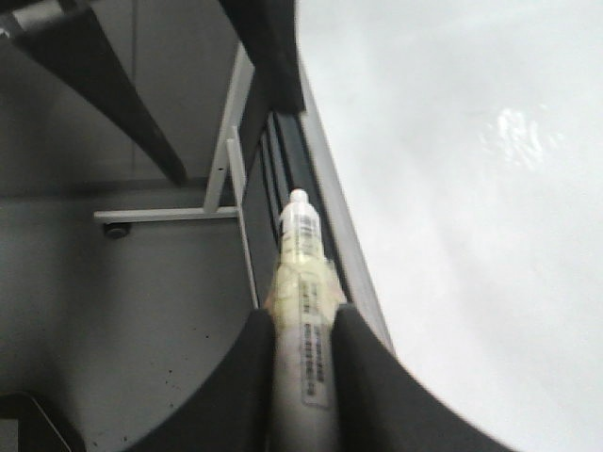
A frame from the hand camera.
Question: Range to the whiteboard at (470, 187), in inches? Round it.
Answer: About 13 in

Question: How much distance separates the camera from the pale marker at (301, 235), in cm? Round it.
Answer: About 15 cm

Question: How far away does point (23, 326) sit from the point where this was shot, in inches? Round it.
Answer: About 41 in

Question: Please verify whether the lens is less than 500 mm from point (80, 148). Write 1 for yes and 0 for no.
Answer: 0

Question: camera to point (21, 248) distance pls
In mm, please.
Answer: About 1135 mm

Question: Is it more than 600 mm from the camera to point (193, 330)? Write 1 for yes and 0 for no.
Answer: 1

